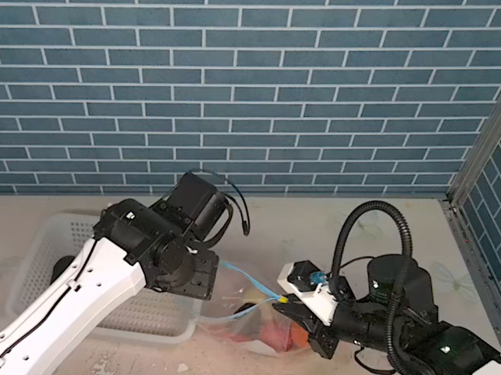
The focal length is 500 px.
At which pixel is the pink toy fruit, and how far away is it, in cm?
(279, 332), 79.1 cm
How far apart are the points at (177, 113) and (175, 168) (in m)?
0.159
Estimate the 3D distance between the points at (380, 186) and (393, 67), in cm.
33.6
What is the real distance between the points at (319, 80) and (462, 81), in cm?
29.3
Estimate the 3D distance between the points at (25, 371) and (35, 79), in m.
0.746
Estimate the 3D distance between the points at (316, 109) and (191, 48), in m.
0.301
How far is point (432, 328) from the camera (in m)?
0.594
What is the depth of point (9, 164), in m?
1.199
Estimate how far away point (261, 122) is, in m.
1.101
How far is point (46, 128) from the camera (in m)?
1.118
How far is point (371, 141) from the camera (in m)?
1.145
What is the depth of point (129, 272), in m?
0.497
